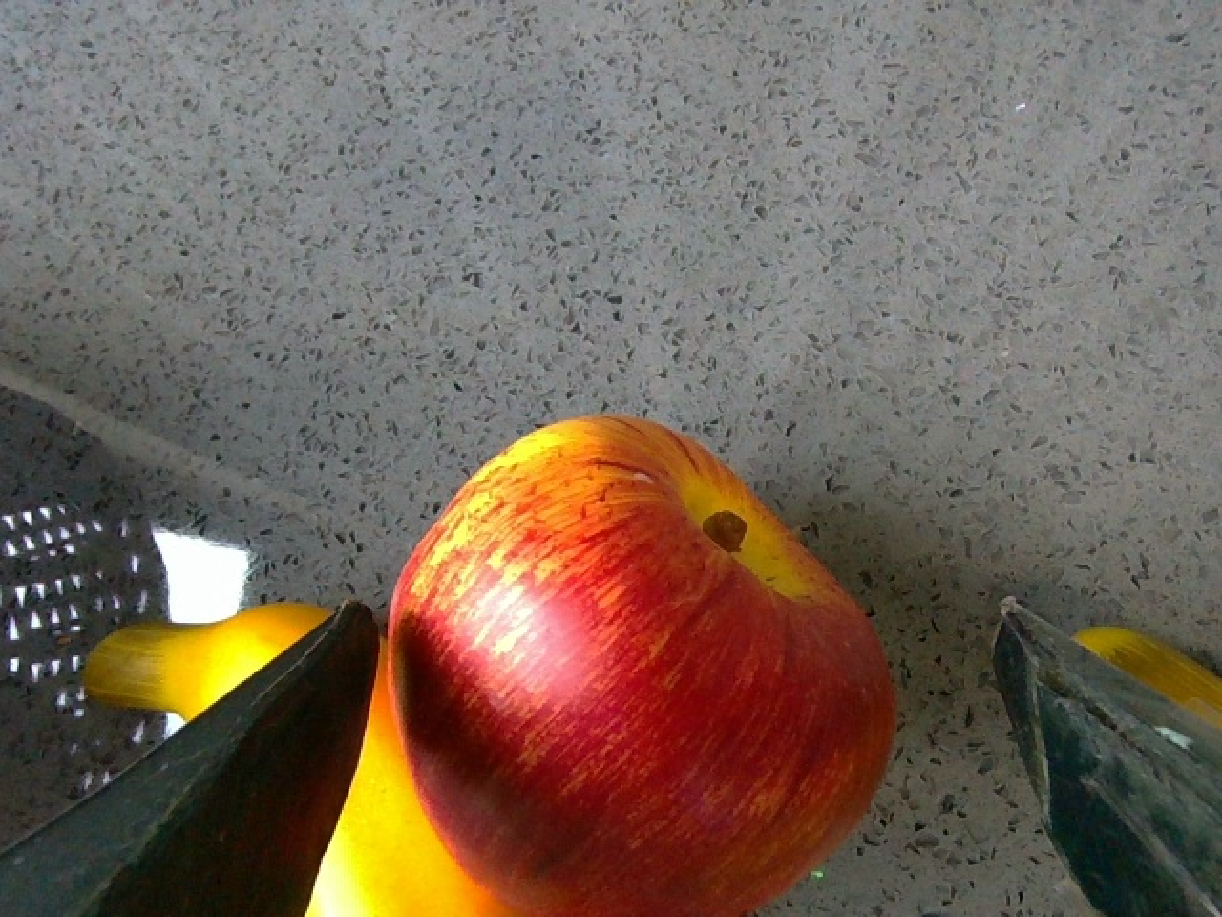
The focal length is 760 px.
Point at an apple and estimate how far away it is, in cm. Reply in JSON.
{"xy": [642, 696], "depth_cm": 7.9}
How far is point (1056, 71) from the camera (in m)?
0.187
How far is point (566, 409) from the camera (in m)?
0.175
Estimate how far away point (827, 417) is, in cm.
16.9
